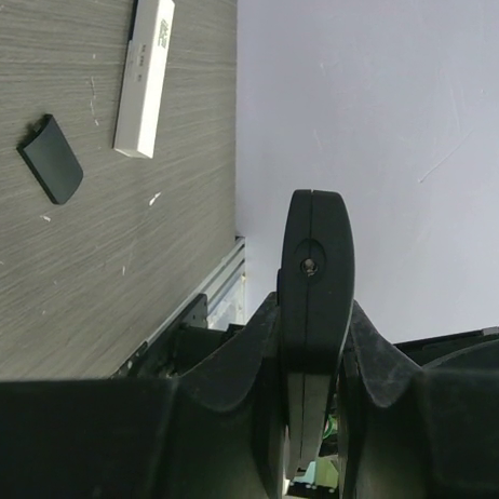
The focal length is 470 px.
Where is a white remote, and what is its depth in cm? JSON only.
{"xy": [145, 71], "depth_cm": 41.4}
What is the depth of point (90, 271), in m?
0.398
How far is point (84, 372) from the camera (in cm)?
40.6
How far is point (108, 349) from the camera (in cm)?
43.9
